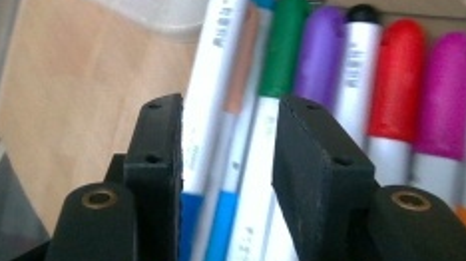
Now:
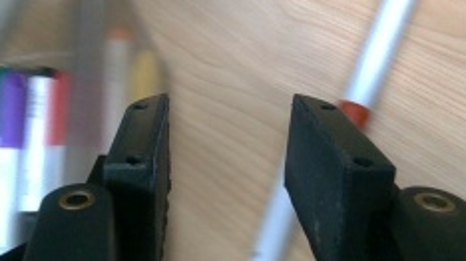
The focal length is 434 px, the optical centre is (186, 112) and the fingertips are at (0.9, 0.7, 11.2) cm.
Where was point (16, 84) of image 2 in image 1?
[333, 31]
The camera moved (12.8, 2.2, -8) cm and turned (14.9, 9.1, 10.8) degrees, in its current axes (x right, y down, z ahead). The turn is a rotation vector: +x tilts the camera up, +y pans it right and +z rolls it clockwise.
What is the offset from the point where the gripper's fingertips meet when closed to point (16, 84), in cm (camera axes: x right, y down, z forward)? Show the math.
Match in image 1: (333, 31)
Lens distortion: small
Without the rotation = (333, 31) rotated by (-14.9, -9.1, -10.8) degrees = (251, 127)
Parallax in x = 251 - 16 = 235 px
Pixels from centre = 251 - 186 = 65 px
Depth = (focal length · move right - pixels from centre · move ahead) / parallax = (434 · 12.8 - 65 · (-8)) / 235 = (5555.2 - (-520)) / 235 = 6075.2 / 235 = 25.9 cm
Right of the camera = (x - centre x) · depth / focal length = (16 - 186) · 25.9 / 434 = -10.1 cm
Down from the camera = (y - centre y) · depth / focal length = (84 - 112) · 25.9 / 434 = -1.7 cm
From the fingertips = (right, down, depth) - fingertips = (-10.1, -1.7, 25.9) - (0.9, 0.7, 11.2) = (-11.0, -2.4, 14.7) cm
If I closed now, would that point be between the fingertips? no
